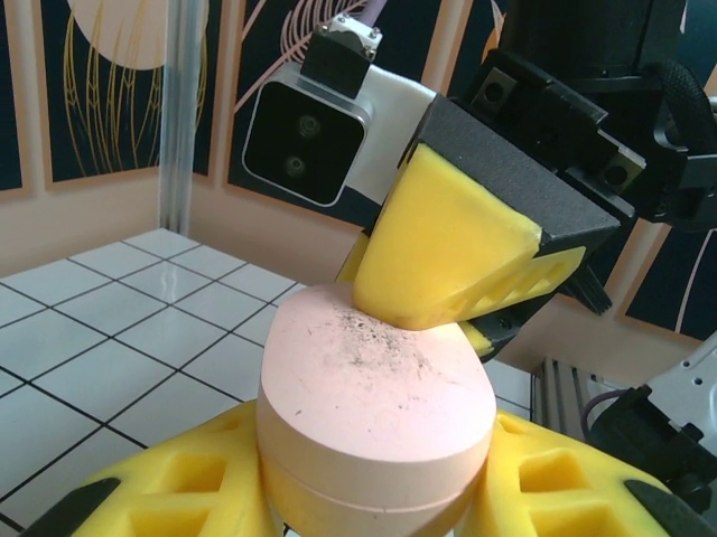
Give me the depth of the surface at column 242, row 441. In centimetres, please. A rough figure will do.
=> 7
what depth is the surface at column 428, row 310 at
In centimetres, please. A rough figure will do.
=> 9
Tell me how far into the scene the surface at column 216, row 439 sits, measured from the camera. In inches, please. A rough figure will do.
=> 3
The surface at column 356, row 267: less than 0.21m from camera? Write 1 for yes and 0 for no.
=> 1
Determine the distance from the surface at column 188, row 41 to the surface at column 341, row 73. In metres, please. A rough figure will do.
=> 0.71
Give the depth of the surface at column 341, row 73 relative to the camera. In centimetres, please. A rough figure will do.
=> 16
